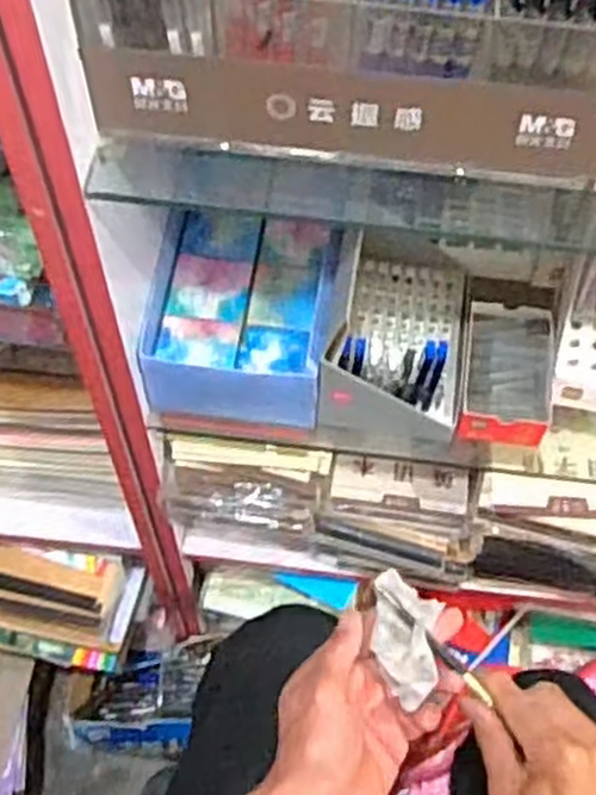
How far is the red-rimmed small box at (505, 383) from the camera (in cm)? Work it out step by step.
Endpoints: (518, 307), (504, 446)
Actual size ≈ 11.6 cm
Apparent size = sqrt((518 - 504)^2 + (446 - 307)^2) = 140 px
Focal length ≈ 900 px
Depth = focal length * actual size / apparent size = 900 * 11.6 / 140 = 74.6 cm
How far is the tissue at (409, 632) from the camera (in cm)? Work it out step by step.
Endpoints: (406, 583), (403, 710)
Actual size ≈ 8.4 cm
Apparent size = sqrt((406 - 403)^2 + (710 - 583)^2) = 127 px
Depth = focal length * actual size / apparent size = 900 * 8.4 / 127 = 59.5 cm
